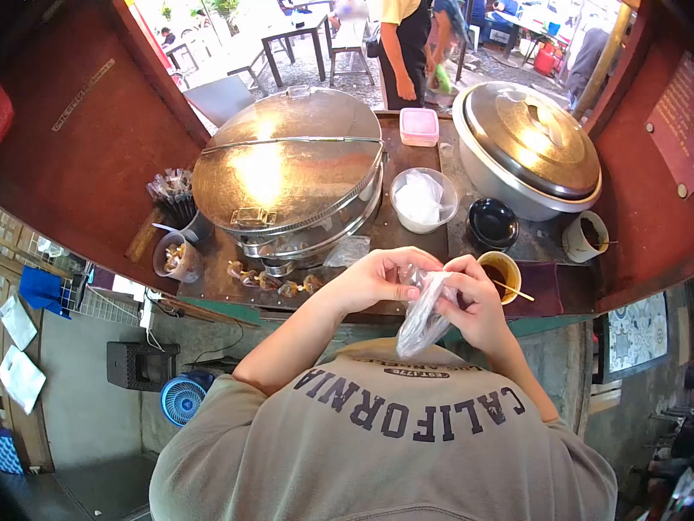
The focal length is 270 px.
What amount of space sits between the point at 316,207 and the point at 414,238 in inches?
10.67

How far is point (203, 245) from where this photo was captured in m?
0.657

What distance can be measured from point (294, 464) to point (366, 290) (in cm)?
20.8

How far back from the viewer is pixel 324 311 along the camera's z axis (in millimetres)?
323

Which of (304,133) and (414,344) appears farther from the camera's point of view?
(304,133)

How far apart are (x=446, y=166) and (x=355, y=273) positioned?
0.480 metres

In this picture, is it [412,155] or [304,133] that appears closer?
[304,133]

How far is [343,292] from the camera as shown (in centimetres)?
32.0

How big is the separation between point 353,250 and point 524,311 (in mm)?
402

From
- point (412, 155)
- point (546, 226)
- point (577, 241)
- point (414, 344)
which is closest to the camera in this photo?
point (414, 344)

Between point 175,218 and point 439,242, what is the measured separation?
646mm

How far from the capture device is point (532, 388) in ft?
0.889

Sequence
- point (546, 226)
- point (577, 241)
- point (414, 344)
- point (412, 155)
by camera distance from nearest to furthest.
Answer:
point (414, 344) < point (577, 241) < point (546, 226) < point (412, 155)

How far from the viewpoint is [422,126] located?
65.0cm

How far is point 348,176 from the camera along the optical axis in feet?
1.424

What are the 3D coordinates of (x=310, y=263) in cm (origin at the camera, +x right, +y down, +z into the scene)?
(-8.1, 0.6, 58.2)

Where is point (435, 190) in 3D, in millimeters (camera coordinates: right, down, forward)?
(186, -149, 533)

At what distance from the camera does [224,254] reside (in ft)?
2.070

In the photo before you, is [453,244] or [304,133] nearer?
[304,133]

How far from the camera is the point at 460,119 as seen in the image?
50.0 centimetres

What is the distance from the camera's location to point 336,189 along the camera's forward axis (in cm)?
42.7

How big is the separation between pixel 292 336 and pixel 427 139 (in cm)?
61.7

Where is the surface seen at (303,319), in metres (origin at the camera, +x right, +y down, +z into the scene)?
(-0.056, 0.075, 0.334)
